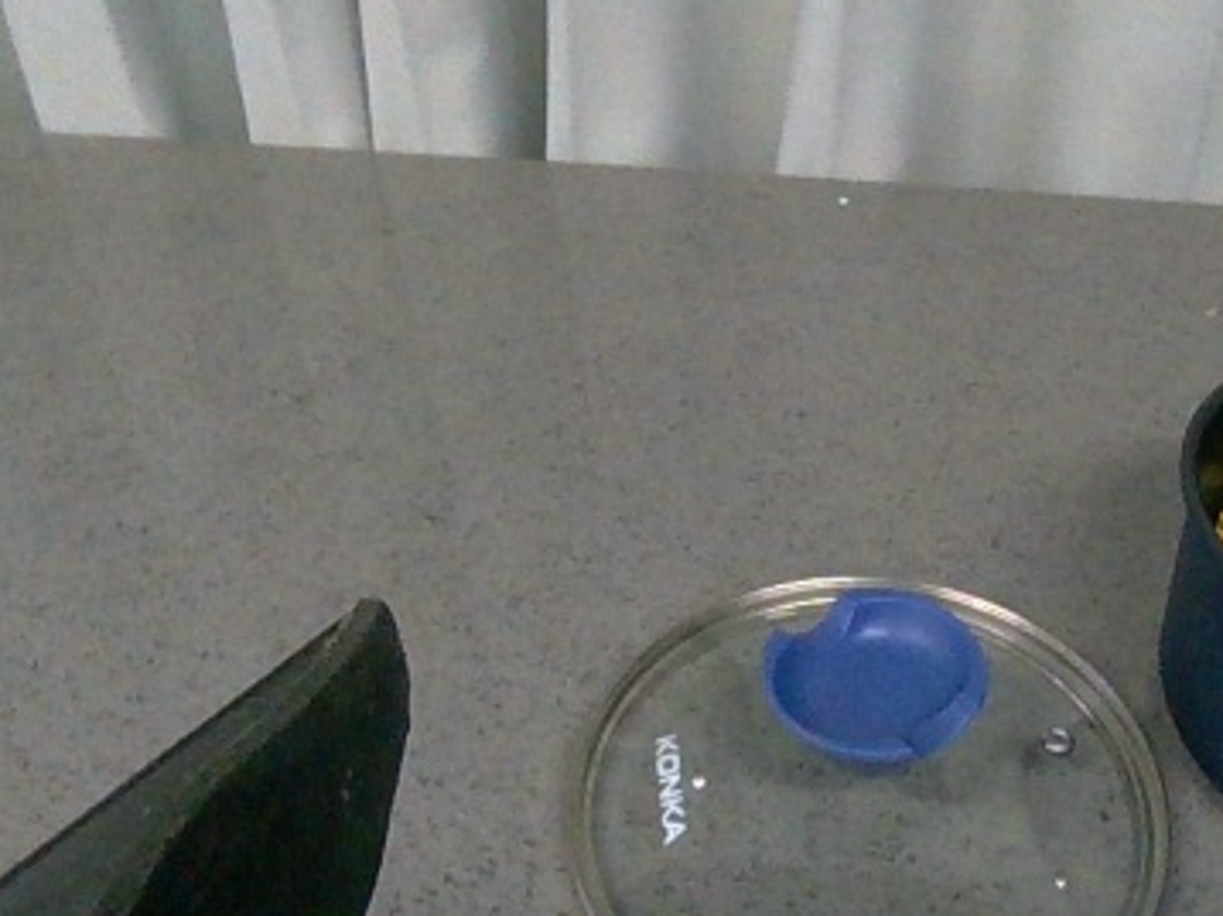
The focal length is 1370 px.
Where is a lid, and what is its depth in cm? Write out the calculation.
Pixel: (872, 811)
Opposite edges: (579, 825), (1166, 825)
Size in pixels = 1166 − 579 = 587 px
Actual size ≈ 16.4 cm
Depth = focal length × actual size / size in pixels = 1370 × 16.4 / 587 = 38.3 cm
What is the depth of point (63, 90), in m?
0.758
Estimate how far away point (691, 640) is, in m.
0.438
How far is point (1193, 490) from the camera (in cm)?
38.3
